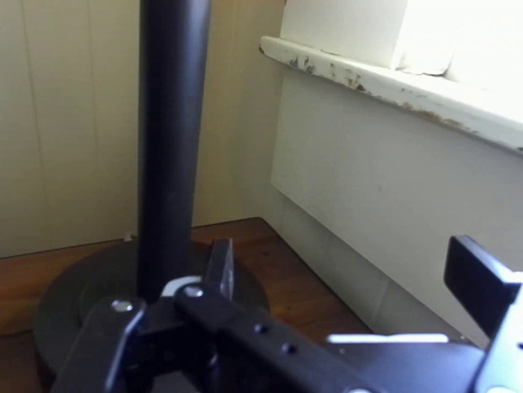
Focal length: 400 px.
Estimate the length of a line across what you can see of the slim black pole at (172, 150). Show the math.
Physical size ≈ 3.1 cm
Edge pixels: (139, 149), (197, 152)
Size in the image = √((197 − 139)² + (152 − 149)²) = 58 px
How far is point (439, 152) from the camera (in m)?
0.283
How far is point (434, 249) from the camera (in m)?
0.303
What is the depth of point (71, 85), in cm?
59.1
